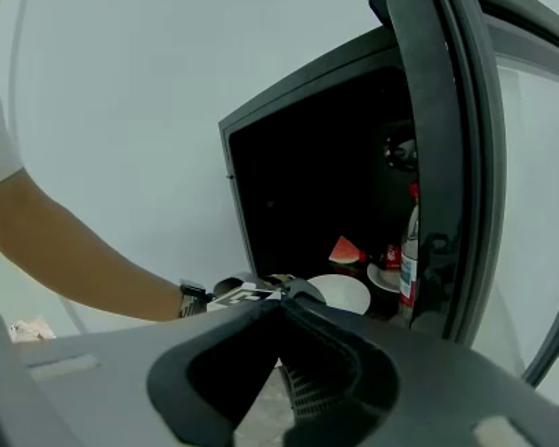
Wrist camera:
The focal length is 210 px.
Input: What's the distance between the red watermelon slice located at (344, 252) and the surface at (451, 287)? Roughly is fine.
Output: Around 0.42 meters
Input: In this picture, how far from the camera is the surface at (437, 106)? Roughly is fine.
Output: Around 0.07 meters
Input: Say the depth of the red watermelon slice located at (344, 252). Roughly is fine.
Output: Around 0.51 meters
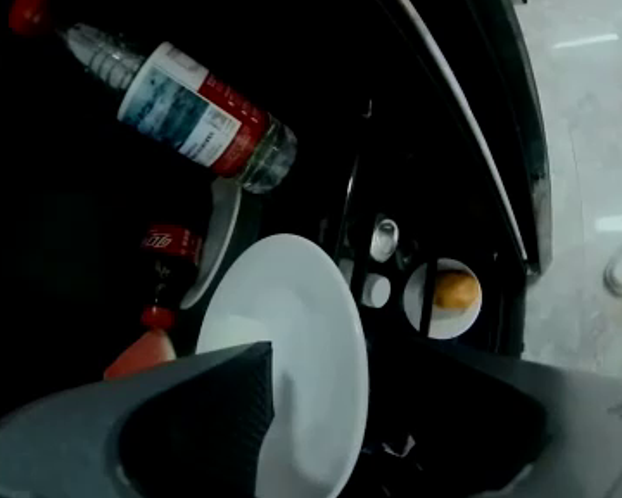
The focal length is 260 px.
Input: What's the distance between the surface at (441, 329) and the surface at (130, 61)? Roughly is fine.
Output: Around 0.53 meters
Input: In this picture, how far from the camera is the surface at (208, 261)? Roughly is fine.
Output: Around 0.24 meters
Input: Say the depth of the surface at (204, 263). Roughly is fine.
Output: Around 0.25 meters
